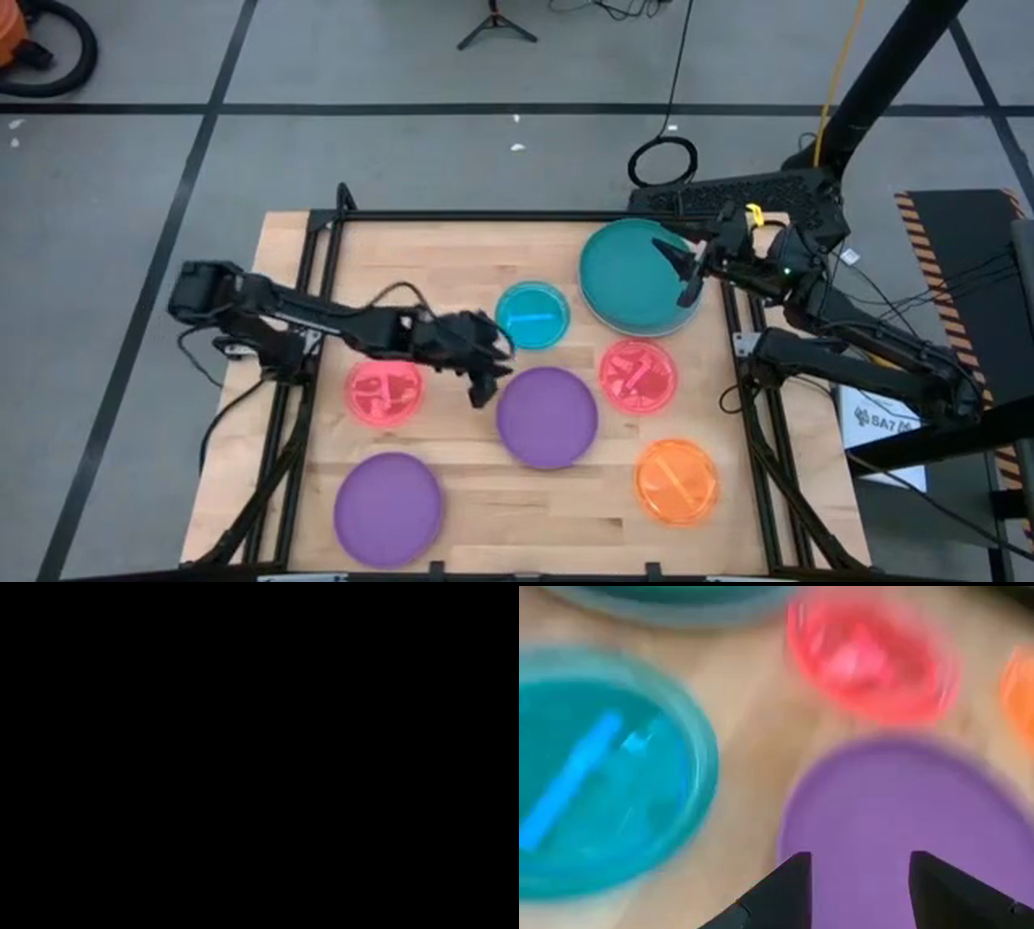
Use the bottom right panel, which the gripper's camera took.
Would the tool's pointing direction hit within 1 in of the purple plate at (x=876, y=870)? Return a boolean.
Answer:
false
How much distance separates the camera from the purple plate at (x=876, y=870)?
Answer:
around 9.7 in
